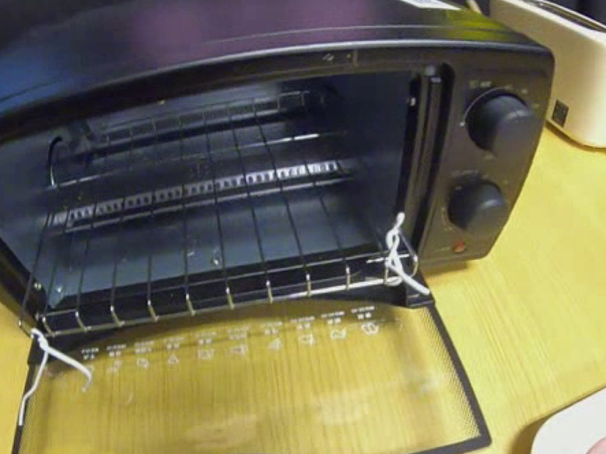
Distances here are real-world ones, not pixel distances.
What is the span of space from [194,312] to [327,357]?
3.56 inches

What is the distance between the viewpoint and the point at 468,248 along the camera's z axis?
30.5cm

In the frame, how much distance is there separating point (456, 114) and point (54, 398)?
31.5 centimetres

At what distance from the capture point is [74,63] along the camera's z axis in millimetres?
190

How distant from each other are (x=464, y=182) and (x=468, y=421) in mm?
165

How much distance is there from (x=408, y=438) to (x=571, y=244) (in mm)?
250

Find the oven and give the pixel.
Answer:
(214, 162)

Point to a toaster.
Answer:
(577, 71)

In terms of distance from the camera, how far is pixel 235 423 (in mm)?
239

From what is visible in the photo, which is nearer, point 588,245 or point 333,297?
point 333,297

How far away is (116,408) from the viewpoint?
0.793 ft

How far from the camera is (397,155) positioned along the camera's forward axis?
0.831 ft

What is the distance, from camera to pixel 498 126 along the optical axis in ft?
0.692

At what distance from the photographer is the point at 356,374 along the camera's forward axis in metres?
0.265

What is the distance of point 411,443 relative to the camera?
9.12 inches

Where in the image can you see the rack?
(201, 263)

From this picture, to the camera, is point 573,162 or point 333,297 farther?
point 573,162

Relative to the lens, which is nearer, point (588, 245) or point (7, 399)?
point (7, 399)

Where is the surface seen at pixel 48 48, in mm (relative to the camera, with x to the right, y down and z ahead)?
(-147, -137, 227)

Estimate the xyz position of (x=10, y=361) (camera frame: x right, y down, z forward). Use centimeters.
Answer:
(-21.7, 11.0, 26.8)
